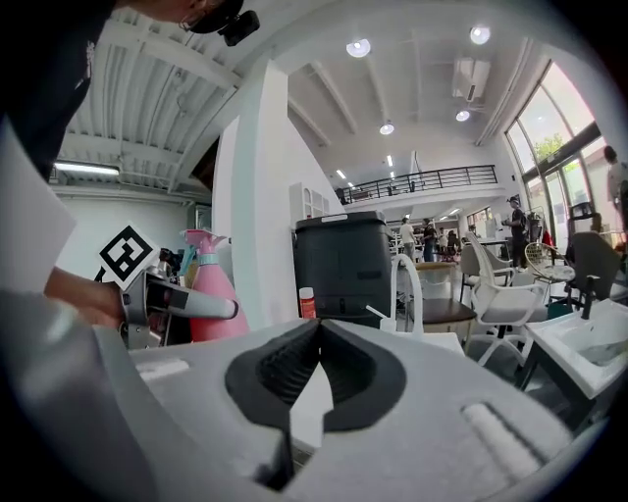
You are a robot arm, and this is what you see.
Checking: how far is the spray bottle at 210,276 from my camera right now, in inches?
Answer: 7.0
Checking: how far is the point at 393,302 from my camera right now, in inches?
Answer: 17.3
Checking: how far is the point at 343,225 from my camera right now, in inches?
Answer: 29.6
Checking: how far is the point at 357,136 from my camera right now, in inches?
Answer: 186.5
